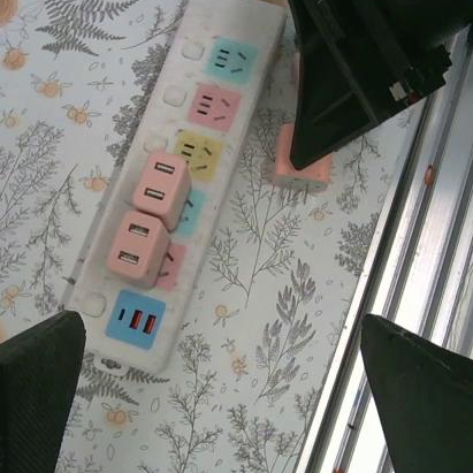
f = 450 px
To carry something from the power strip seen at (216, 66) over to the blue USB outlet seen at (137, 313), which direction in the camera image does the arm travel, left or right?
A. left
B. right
A
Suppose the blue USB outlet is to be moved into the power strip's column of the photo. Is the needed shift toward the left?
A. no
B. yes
A
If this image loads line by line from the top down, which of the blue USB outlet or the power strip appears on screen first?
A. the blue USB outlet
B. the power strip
B
